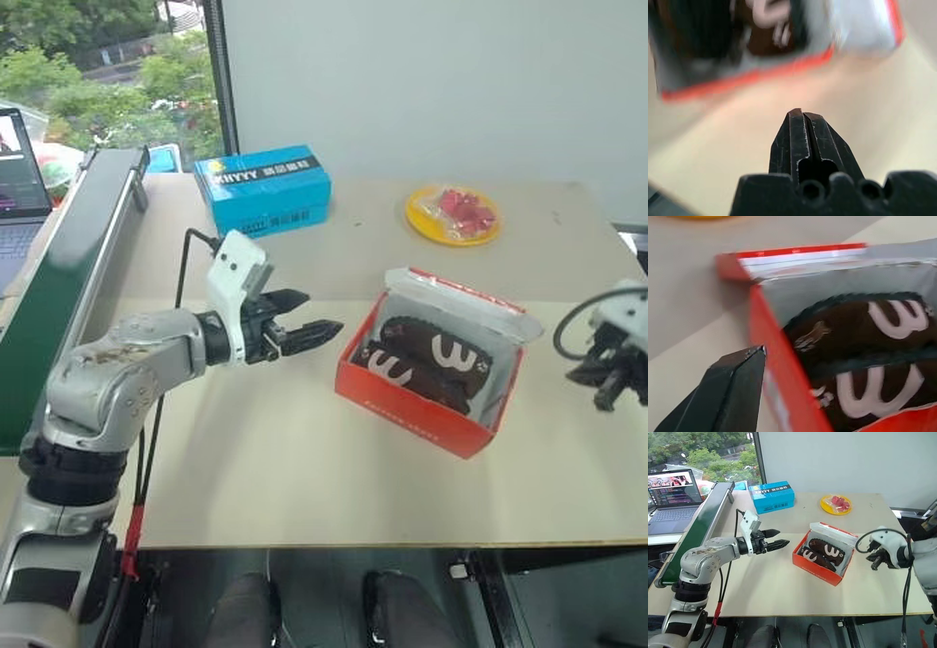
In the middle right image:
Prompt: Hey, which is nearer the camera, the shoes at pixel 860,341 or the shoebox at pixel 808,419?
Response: the shoebox

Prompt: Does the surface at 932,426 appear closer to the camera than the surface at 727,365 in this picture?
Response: no

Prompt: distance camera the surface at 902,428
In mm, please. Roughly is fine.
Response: approx. 192 millimetres

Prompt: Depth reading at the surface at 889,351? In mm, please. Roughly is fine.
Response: approx. 263 millimetres

